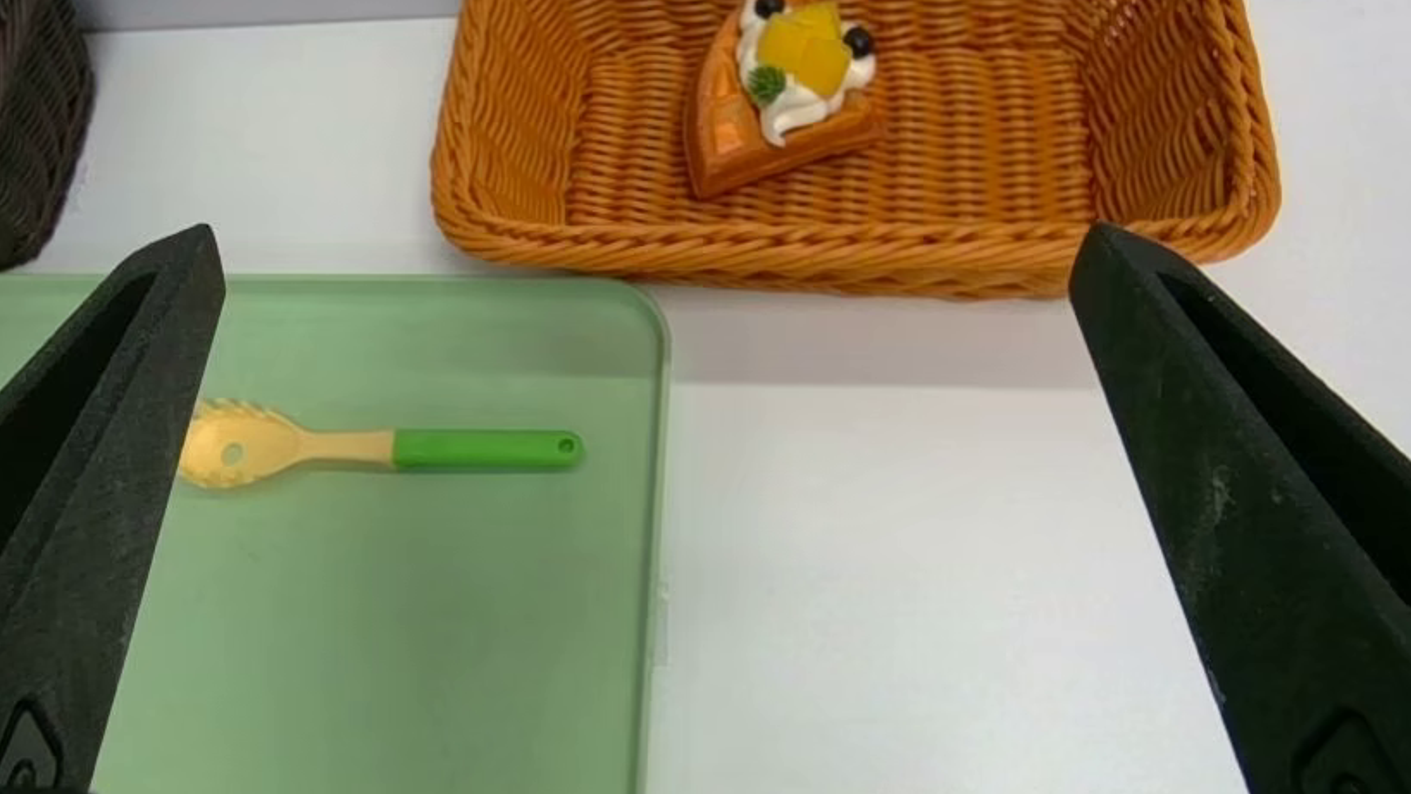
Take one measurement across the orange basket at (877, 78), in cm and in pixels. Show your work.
True span ~ 29.5 cm
Opposite edges: (445, 90), (1256, 68)
Span in pixels = sqrt((1256 - 445)**2 + (90 - 68)**2) = 811 px
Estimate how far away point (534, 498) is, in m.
0.447
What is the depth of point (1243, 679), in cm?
8.5
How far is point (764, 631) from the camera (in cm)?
41.0
